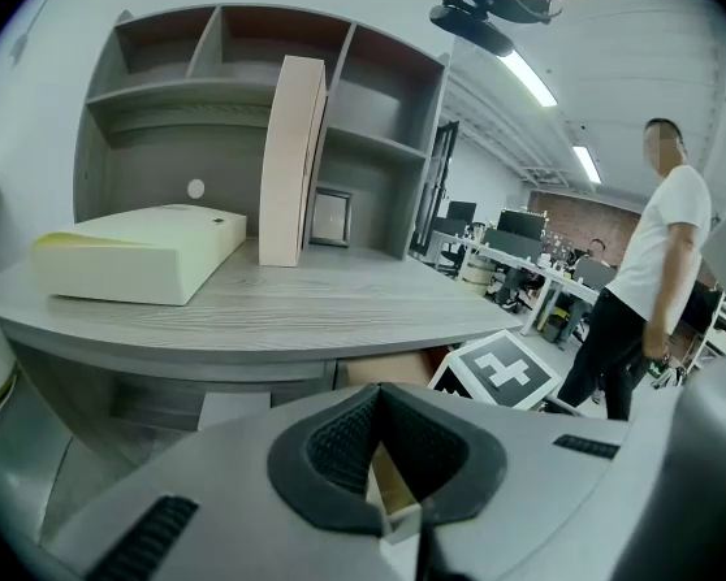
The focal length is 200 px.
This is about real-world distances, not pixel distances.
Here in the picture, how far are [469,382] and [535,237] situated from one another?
96.47 inches

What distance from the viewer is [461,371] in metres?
0.112

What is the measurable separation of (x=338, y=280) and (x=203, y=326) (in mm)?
190

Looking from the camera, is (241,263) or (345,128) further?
(345,128)

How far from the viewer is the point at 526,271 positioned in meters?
2.108

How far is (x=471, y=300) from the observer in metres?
0.322

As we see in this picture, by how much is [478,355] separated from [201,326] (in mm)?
219

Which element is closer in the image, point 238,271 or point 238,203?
point 238,271

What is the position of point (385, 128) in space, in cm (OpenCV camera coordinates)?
(5.9, -45.7, 45.6)

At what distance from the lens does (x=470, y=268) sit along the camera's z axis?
2.554 metres

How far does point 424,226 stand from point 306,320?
10.430 ft

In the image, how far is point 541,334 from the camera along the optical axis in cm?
179.4

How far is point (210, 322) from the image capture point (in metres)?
0.149

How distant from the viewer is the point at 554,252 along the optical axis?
1.562m

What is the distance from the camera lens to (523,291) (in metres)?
2.582

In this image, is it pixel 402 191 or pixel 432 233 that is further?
pixel 432 233

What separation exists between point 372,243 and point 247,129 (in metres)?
0.459

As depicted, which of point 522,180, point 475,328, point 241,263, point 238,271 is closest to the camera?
point 475,328

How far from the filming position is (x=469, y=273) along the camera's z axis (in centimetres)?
257.5

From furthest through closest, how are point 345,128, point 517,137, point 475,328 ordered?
1. point 517,137
2. point 345,128
3. point 475,328

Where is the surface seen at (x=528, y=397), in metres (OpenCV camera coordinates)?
(0.100, 0.066, 0.088)

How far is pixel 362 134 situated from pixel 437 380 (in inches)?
18.09

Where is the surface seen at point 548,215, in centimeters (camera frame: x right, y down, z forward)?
(403.1, -167.2, 312.2)
